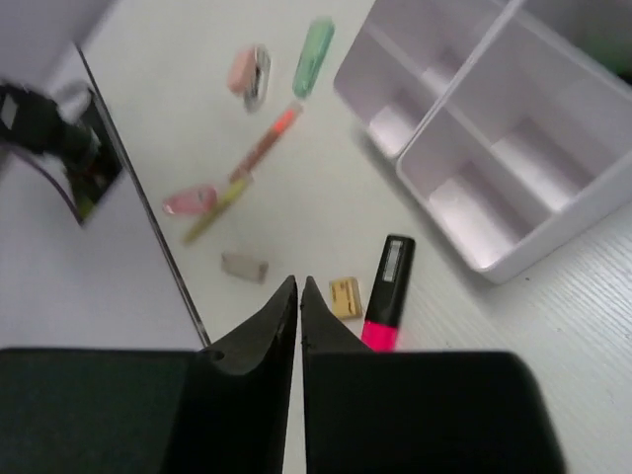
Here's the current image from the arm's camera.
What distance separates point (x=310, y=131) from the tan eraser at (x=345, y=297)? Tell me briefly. About 0.179 metres, straight-line.
